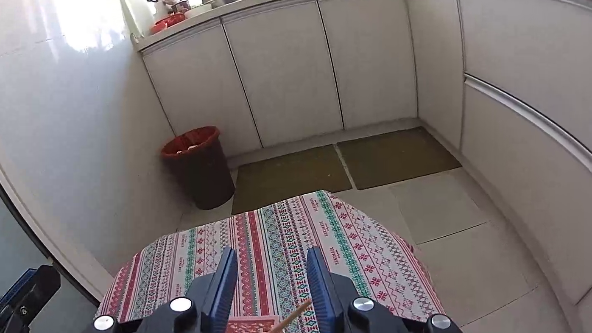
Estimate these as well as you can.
Confirm or deny: the red bin near (193, 157) is wider than 400 mm. Answer yes or no.
=> No.
